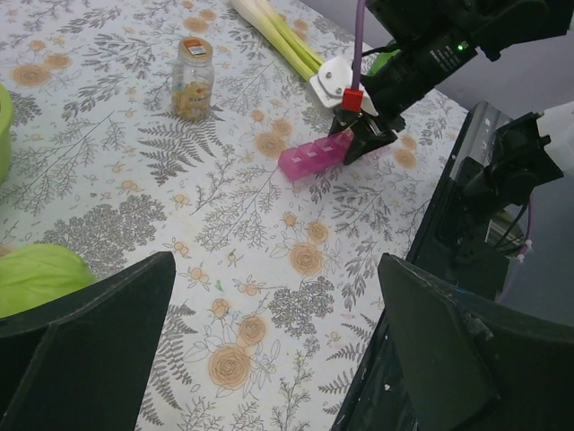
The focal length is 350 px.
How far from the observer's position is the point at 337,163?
0.51 metres

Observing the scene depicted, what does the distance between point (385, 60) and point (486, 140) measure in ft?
0.89

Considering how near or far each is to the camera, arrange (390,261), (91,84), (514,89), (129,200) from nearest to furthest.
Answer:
(390,261)
(129,200)
(91,84)
(514,89)

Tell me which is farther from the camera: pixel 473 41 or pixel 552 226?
pixel 552 226

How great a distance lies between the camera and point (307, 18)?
68.0 centimetres

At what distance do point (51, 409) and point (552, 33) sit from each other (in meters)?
0.43

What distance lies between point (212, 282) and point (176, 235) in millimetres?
66

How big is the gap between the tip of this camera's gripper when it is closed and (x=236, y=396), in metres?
0.23

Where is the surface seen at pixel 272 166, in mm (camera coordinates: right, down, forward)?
(-10, -70, 471)

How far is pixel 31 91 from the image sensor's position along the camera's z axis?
42.4 cm

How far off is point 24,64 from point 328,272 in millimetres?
462

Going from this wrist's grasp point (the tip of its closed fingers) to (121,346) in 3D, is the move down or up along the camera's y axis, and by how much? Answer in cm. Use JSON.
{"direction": "down", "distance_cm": 1.9}

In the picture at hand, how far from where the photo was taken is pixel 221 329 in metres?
0.35

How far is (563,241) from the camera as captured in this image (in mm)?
565

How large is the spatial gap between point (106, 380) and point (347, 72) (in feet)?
1.09

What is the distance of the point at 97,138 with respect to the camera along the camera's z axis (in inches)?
16.41

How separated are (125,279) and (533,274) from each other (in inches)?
23.04

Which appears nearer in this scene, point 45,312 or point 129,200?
point 45,312

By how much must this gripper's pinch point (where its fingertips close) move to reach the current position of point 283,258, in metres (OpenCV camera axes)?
(0.006, 0.028, 0.259)

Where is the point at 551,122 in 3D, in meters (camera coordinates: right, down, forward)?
(0.319, -0.113, 0.408)

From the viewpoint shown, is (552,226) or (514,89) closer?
(552,226)

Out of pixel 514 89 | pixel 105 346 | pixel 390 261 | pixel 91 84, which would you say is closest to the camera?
pixel 105 346

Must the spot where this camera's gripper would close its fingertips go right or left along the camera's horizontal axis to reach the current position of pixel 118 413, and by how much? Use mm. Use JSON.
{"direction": "left", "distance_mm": 45}

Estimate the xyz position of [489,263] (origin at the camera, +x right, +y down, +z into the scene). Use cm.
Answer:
(29.7, 6.3, 49.4)

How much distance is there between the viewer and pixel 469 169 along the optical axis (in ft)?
1.89

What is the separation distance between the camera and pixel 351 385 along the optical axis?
0.36 meters

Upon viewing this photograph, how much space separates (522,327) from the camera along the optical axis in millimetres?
71
